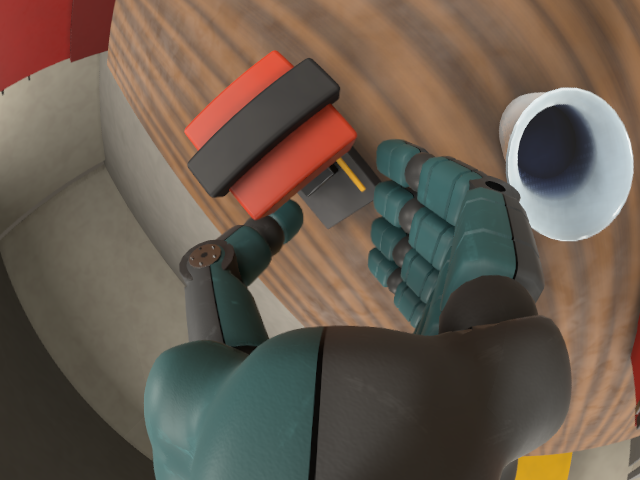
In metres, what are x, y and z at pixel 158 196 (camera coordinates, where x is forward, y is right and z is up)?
(2.822, -2.195, 0.591)

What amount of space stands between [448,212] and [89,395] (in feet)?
19.519

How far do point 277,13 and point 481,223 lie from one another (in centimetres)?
27.7

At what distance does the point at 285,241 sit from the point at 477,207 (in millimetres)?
118

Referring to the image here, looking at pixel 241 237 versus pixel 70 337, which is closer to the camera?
pixel 241 237

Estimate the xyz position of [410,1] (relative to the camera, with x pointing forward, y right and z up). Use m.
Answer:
(0.123, 0.074, 0.194)

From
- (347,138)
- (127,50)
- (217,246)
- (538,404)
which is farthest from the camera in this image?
(127,50)

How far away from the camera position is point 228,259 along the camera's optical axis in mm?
115

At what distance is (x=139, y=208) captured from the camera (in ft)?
12.402

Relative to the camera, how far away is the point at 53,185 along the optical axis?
2849 millimetres

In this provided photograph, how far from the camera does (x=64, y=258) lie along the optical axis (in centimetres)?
313.0

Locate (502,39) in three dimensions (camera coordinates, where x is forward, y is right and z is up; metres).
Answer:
(0.106, 0.139, 0.153)

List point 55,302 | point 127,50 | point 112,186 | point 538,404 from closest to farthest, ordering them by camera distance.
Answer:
point 538,404, point 127,50, point 55,302, point 112,186

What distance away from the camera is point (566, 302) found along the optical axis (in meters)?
0.178

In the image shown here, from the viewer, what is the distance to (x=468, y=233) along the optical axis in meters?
0.062

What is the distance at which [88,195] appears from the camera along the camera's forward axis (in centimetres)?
380.2

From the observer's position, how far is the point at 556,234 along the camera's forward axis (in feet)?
0.317

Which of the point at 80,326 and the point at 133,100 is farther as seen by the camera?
the point at 80,326

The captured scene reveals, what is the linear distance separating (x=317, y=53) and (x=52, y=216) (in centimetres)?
657.6

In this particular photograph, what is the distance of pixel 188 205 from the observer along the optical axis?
2400 mm

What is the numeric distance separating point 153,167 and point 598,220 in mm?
3352

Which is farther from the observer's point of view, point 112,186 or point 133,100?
point 112,186

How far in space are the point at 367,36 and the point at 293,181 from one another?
0.182 m
